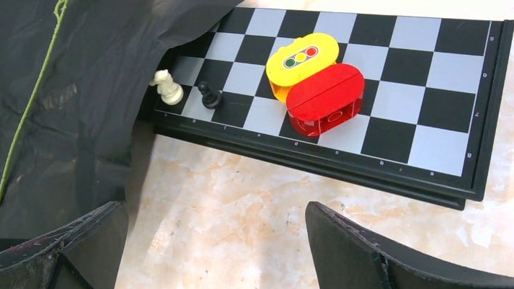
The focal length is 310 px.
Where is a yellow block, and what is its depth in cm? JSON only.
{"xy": [301, 58], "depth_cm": 26.7}
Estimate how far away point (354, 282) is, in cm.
9.5
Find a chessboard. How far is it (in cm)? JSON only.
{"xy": [409, 150], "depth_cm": 24.8}
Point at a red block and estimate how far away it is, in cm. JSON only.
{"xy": [324, 97], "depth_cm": 25.1}
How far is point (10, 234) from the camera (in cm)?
39.8
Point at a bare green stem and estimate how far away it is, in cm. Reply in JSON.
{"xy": [6, 171], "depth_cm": 43.2}
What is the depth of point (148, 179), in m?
0.362
